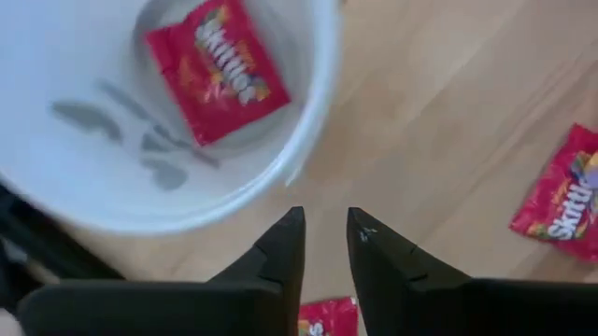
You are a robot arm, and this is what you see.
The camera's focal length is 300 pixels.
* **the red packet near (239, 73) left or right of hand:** Left.
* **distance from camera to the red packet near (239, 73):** 19.3cm.
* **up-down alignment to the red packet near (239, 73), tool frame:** Up 4.8cm.
